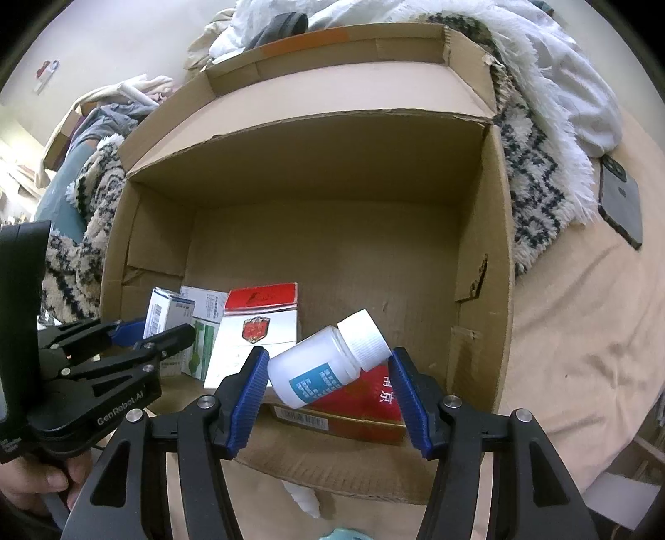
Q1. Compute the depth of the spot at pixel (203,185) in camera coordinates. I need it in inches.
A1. 7.1 inches

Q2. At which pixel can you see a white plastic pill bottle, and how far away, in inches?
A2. (328,364), 4.3 inches

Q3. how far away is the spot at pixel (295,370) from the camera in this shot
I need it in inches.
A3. 4.3 inches

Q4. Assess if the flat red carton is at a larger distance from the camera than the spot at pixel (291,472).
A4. Yes

